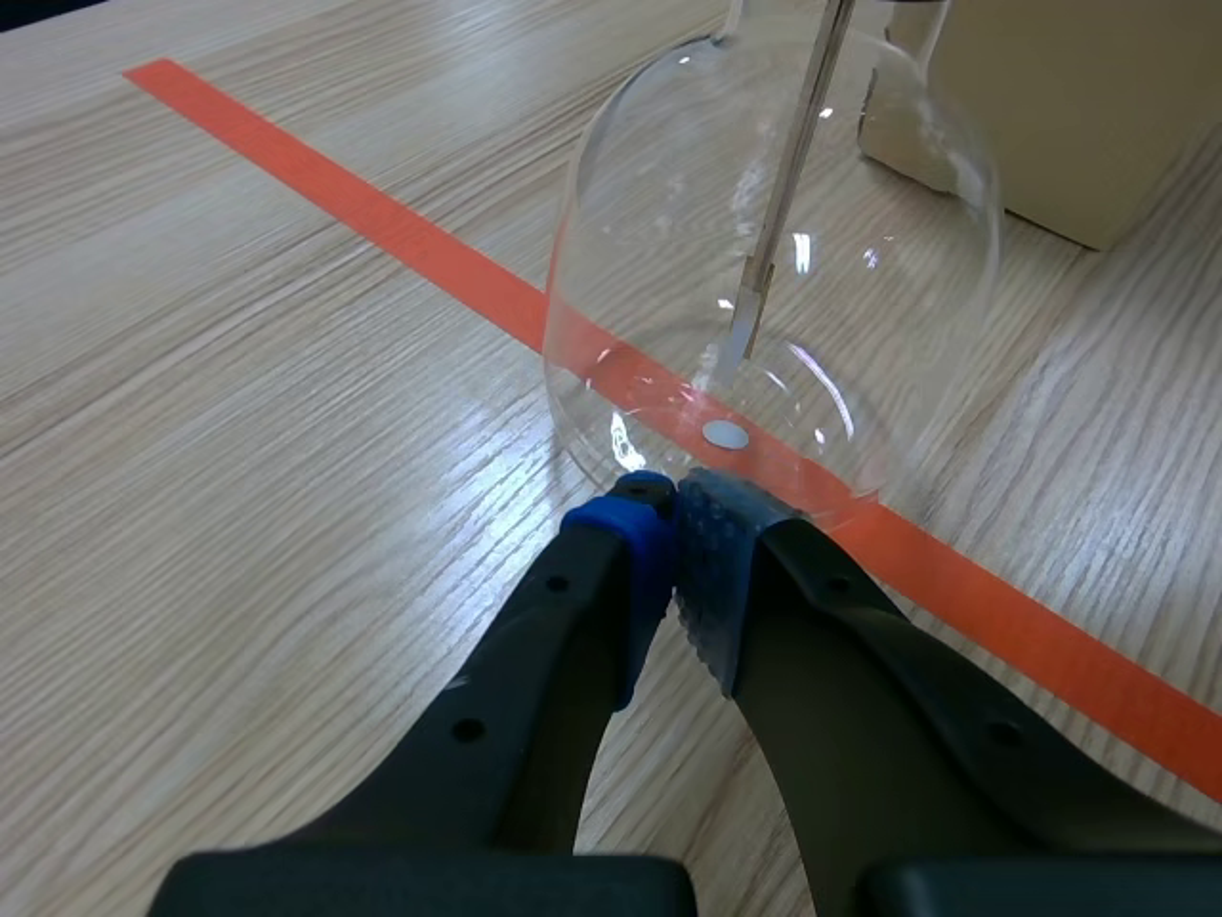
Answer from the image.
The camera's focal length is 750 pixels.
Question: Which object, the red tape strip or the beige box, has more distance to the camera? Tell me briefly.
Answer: The beige box is the more distant one.

